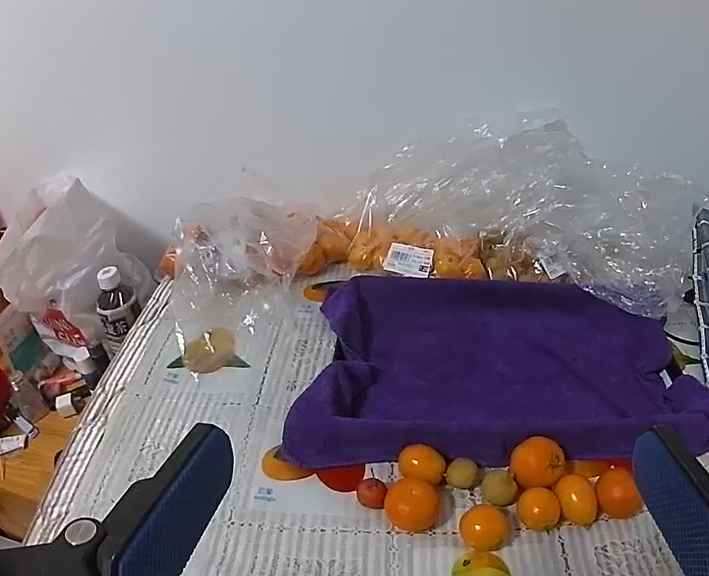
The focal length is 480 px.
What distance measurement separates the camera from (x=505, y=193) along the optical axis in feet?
1.916

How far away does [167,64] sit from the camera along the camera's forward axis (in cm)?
58.8

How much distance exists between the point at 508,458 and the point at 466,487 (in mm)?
42

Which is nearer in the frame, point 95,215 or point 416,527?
point 416,527

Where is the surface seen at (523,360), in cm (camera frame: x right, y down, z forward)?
(16.6, 7.3, 45.4)

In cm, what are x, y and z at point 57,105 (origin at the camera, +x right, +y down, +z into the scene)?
(-48.9, -28.4, 62.5)

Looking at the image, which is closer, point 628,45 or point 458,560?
point 458,560

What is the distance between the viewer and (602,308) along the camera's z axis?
1.575 feet

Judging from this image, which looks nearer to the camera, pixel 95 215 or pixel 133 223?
pixel 95 215

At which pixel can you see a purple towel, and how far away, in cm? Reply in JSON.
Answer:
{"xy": [497, 365], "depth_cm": 45.2}

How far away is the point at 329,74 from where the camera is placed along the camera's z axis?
22.99 inches

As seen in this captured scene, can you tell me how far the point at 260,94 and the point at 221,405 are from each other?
15.98 inches

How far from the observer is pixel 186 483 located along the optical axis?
0.091m

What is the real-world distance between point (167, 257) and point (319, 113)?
0.275 meters

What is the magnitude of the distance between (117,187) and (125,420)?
1.418 ft

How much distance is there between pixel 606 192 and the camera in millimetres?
493

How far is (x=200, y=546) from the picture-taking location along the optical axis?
30.7 centimetres

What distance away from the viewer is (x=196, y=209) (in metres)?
0.580
